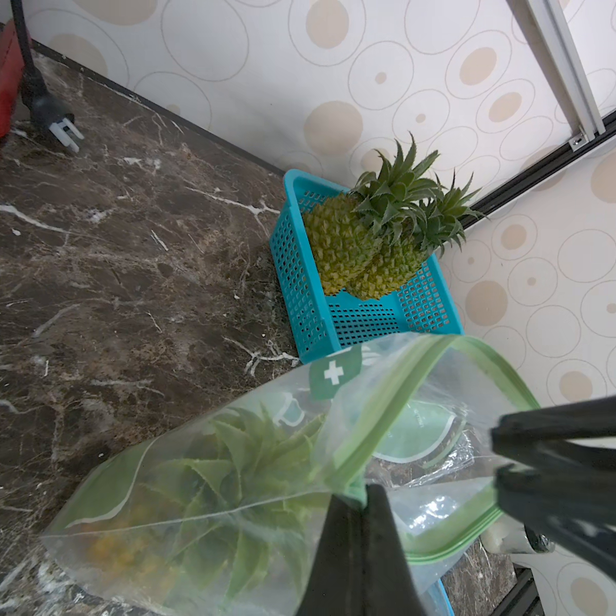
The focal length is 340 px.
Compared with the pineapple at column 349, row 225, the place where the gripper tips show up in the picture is lower.
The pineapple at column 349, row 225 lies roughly 373 millimeters from the fingertips.
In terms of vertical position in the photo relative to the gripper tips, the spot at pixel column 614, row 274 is further up.
